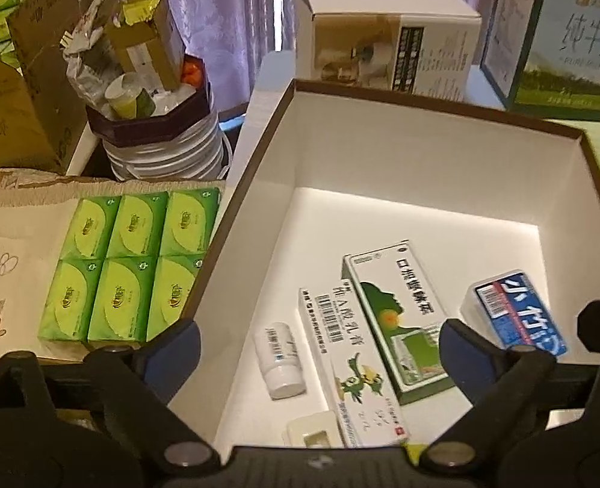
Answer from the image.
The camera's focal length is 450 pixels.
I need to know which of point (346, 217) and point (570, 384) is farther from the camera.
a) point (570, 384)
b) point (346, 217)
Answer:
b
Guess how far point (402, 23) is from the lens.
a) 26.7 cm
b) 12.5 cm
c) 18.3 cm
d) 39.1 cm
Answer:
d
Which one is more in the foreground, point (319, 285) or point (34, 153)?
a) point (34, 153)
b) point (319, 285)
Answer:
b
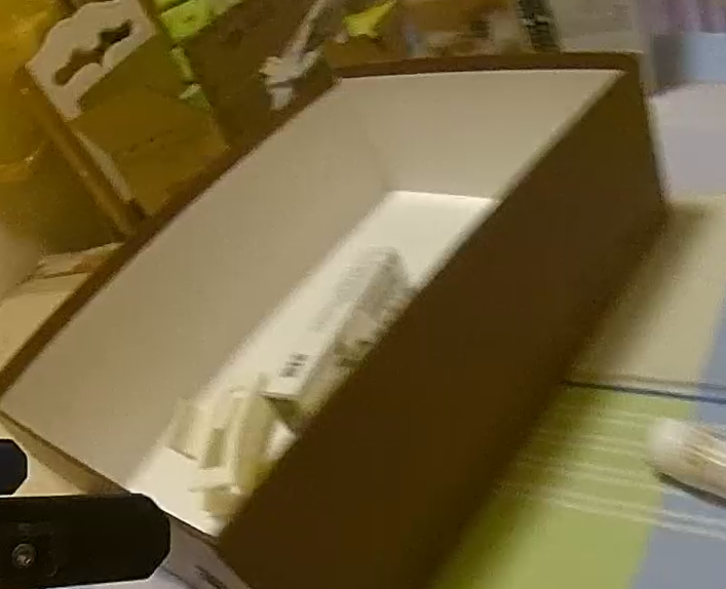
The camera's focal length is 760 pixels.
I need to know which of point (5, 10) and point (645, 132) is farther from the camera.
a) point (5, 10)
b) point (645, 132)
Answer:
a
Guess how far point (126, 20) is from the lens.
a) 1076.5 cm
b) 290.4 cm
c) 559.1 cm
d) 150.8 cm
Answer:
d
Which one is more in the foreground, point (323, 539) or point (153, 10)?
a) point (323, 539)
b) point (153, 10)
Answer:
a
